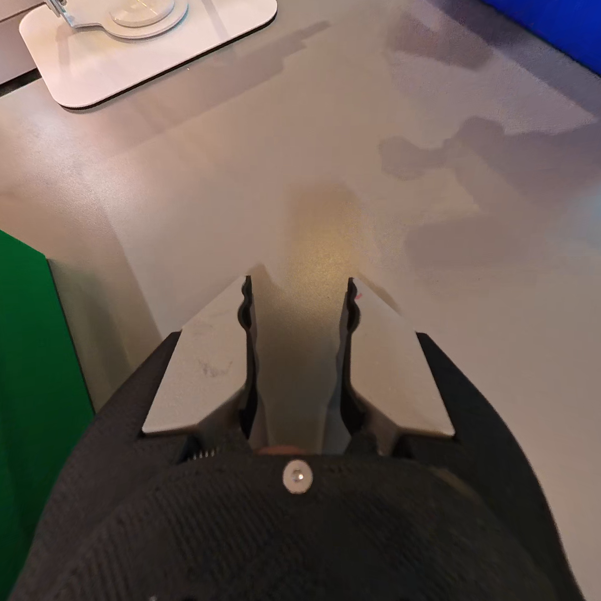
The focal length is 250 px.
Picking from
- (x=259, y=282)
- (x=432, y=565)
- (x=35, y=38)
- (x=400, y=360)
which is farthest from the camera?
(x=35, y=38)

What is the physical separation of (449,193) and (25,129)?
350 millimetres

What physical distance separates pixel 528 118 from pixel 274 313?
0.807ft

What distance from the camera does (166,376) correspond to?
75 millimetres

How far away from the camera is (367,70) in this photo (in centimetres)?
21.8

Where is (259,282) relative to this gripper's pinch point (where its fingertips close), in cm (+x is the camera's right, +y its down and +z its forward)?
(-2.7, 0.3, 1.3)

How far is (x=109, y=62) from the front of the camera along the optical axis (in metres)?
0.231

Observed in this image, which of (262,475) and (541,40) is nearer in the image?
(262,475)

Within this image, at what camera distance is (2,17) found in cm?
26.5

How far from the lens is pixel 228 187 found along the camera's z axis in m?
0.189

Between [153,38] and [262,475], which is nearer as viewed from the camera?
[262,475]

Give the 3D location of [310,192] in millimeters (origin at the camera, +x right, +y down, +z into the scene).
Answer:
(7, -79, 184)

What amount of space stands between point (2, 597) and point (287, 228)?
188mm

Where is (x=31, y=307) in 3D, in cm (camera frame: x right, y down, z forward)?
(-14.8, 0.4, 13.9)

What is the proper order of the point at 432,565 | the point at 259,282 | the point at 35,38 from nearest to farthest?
1. the point at 432,565
2. the point at 259,282
3. the point at 35,38

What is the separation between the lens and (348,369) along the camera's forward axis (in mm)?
78

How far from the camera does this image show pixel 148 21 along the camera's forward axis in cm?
23.4

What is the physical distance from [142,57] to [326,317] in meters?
0.293

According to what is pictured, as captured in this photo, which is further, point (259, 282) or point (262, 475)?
point (259, 282)

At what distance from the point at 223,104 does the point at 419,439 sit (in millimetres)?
269

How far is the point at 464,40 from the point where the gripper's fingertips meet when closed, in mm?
270

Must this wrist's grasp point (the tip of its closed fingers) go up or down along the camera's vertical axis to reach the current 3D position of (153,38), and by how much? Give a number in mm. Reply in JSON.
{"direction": "up", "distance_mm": 233}

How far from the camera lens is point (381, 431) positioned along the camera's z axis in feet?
0.215

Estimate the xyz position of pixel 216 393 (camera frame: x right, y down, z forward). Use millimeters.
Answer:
(-23, 26, 70)

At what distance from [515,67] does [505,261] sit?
0.184m

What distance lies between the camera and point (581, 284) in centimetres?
15.5

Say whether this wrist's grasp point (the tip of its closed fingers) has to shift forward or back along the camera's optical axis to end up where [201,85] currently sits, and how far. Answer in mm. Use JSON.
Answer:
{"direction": "forward", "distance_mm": 70}
